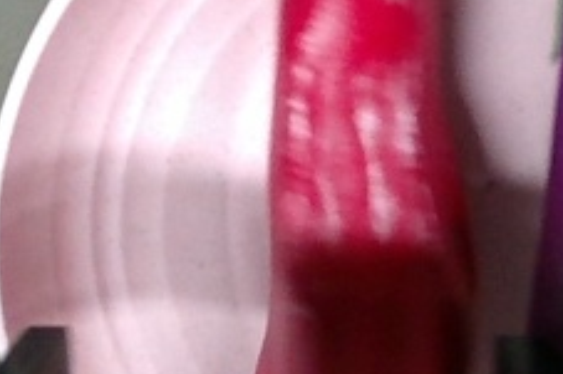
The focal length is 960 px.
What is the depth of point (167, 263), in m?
0.192
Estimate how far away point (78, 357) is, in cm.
19.0
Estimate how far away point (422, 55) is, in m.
0.152
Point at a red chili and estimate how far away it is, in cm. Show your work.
Pixel: (348, 261)
Endpoints: (272, 254), (471, 279)
Apparent size = √((471 − 272)² + (279 − 254)²) = 201 px
Actual size ≈ 3.3 cm
Depth = focal length × actual size / apparent size = 960 × 3.3 / 201 = 15.8 cm
